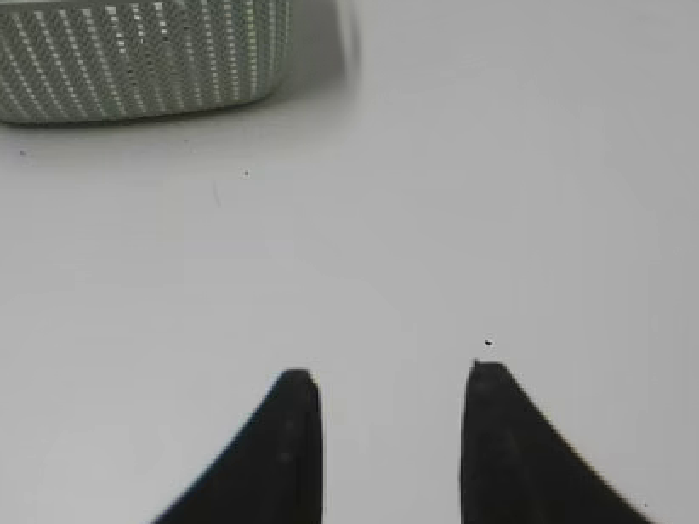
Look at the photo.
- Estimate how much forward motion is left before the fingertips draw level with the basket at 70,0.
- 31.0 centimetres
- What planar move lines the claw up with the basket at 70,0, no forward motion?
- 14.5 centimetres to the left / 2.0 centimetres up
